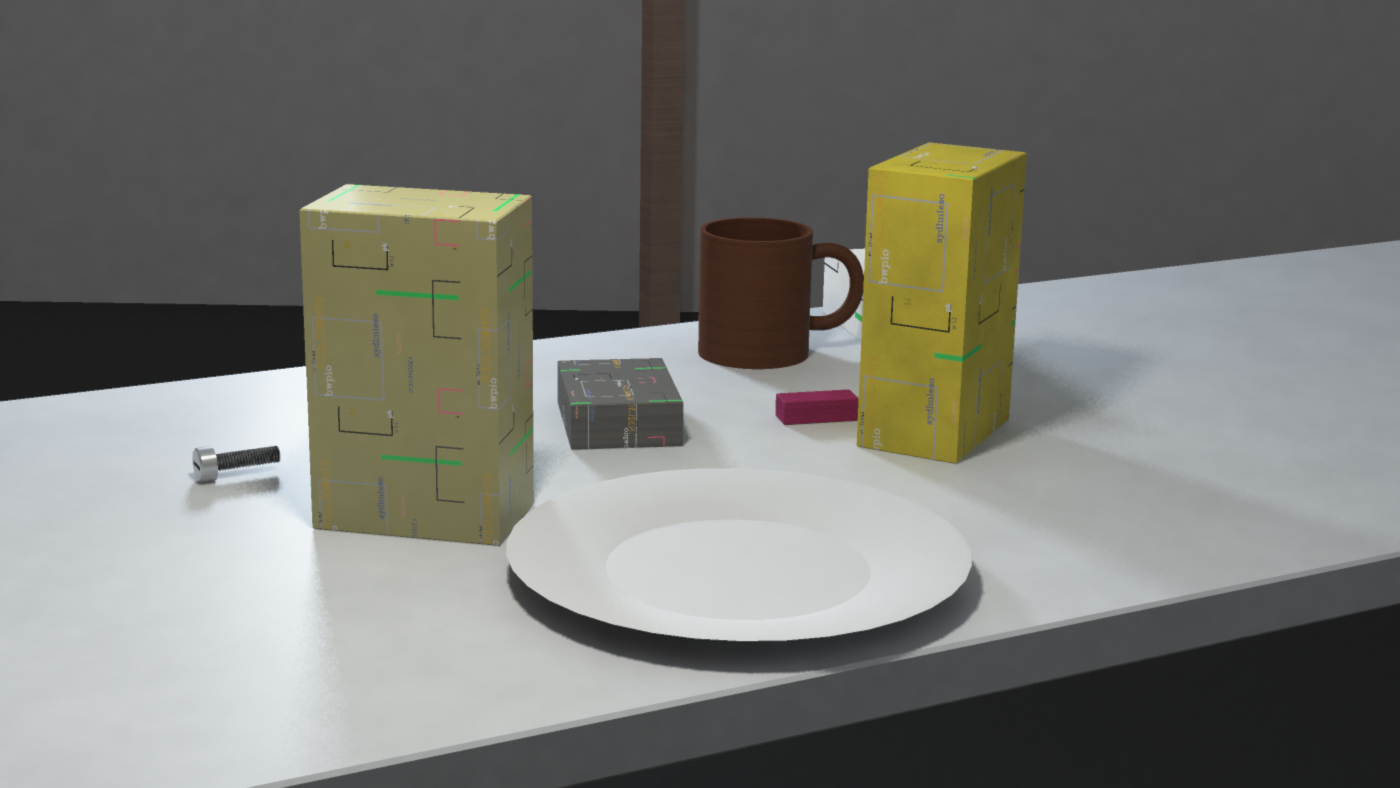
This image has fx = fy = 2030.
Operator: What's the length of the vector from the surface at [182, 475] to the mug near [764, 291]?
Robot: approx. 397mm
Operator: What's the depth of the bolt near [230, 460] in this frame?
Robot: approx. 1105mm
Operator: Distance of the mug near [764, 291] from the lens?
Robot: approx. 1312mm
